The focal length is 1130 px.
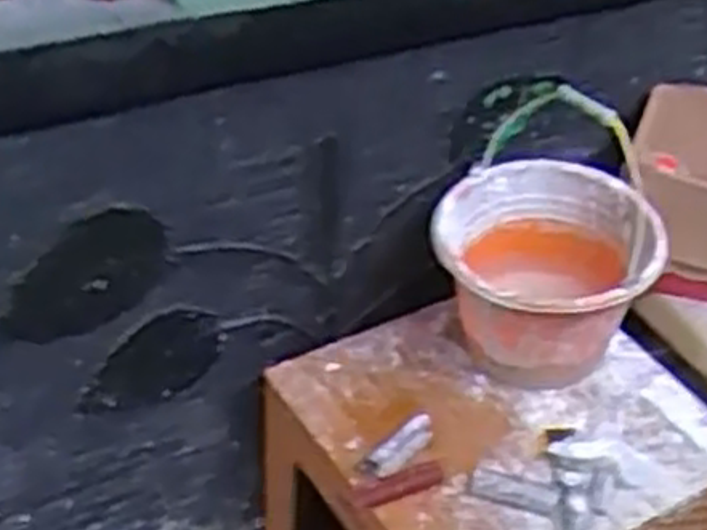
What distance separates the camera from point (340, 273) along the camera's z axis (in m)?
1.422

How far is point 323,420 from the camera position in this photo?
1364 mm

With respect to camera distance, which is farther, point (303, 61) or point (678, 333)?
point (678, 333)

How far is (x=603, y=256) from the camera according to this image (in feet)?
4.500

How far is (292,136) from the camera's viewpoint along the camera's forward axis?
4.206 ft

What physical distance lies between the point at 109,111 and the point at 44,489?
52.5 cm

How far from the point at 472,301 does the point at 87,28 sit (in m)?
0.507

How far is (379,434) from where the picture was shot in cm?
132.4

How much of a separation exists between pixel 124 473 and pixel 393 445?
14.89 inches

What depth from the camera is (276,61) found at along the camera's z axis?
118.3 cm

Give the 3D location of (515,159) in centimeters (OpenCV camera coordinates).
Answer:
(20.4, -13.3, 142.2)

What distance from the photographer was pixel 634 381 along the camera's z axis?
1.398m

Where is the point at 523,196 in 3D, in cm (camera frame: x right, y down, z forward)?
(21.5, -8.7, 142.3)

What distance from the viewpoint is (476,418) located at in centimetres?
137.3

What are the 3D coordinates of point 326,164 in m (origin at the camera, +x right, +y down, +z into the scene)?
(-0.028, -0.115, 1.340)

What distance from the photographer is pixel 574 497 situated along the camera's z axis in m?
1.241

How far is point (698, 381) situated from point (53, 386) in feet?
2.630

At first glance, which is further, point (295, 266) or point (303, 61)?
point (295, 266)

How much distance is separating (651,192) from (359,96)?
0.398 metres

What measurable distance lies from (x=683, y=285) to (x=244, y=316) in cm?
55.0
